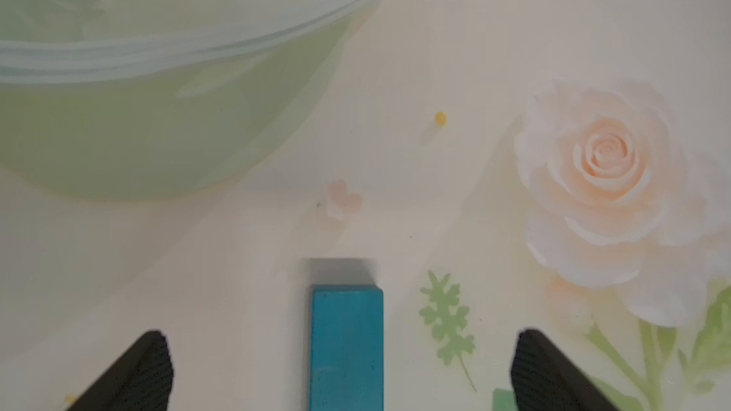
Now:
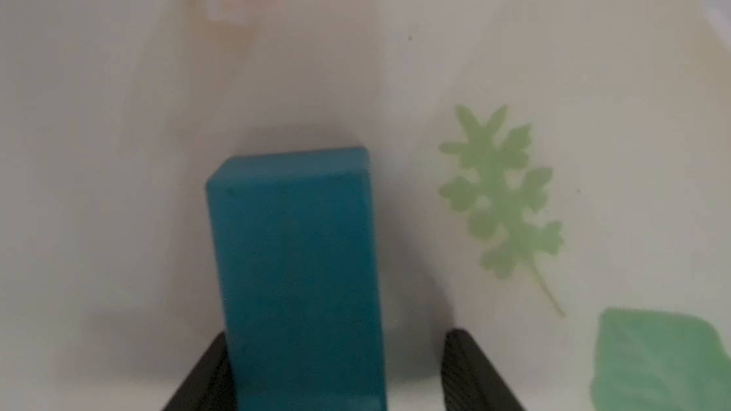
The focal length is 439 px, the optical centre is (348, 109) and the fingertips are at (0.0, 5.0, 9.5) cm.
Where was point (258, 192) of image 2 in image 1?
[335, 294]
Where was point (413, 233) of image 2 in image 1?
[402, 331]
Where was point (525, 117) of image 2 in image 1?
[457, 280]
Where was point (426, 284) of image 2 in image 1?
[407, 362]
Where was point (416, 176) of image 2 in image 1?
[407, 303]
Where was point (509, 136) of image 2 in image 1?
[450, 288]
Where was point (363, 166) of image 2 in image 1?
[381, 294]
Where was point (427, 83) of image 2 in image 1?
[415, 258]
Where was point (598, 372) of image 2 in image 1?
out of view
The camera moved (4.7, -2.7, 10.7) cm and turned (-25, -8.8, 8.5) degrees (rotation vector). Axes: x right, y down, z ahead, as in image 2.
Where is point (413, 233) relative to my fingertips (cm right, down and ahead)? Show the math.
In image 1: (402, 331)
Lens distortion: small, but non-square pixels can throw off triangulation
Estimated depth ≈ 9.2 cm
Right of the camera ≈ 1.4 cm
Down from the camera ≈ 2.4 cm
From the fingertips = (right, down, depth) − fingertips = (1.4, 2.4, 9.2) − (0.0, 5.0, 9.5) = (1.4, -2.6, -0.3) cm
Between the fingers? no
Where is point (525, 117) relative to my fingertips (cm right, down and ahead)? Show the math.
In image 1: (457, 280)
Lens distortion: small, but non-square pixels can throw off triangulation
Estimated depth ≈ 8.7 cm
Right of the camera = (x − centre x) × depth / focal length = (525 − 348) × 8.7 / 439 = 3.5 cm
Down from the camera = (y − centre y) × depth / focal length = (117 − 109) × 8.7 / 439 = 0.2 cm
From the fingertips = (right, down, depth) − fingertips = (3.5, 0.2, 8.7) − (0.0, 5.0, 9.5) = (3.5, -4.8, -0.8) cm
Between the fingers? no
